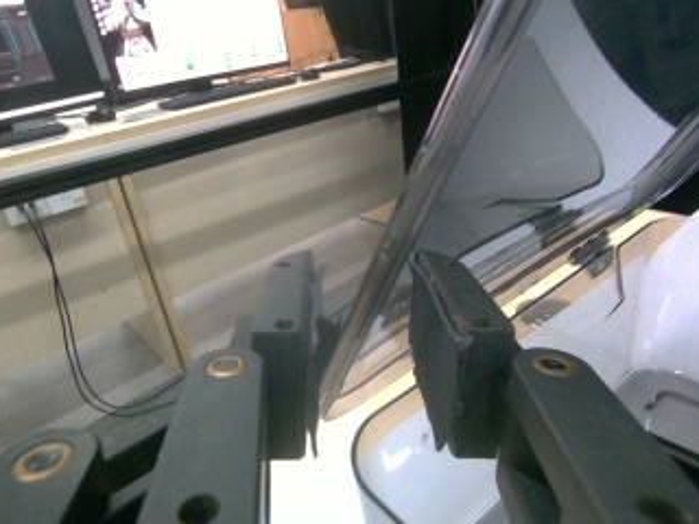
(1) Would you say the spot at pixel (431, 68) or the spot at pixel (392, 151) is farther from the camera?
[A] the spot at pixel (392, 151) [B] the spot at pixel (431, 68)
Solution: A
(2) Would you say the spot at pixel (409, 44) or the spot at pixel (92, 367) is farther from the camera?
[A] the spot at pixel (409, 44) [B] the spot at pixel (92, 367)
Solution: B
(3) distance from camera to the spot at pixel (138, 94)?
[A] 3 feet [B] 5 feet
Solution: B
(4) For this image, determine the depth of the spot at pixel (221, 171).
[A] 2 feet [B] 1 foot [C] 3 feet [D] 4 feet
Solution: D
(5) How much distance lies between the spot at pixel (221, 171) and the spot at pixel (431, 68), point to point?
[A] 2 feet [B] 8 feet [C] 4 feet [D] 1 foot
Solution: A
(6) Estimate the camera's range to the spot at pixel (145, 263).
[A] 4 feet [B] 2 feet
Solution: A
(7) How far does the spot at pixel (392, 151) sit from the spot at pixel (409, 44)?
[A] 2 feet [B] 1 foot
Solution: A
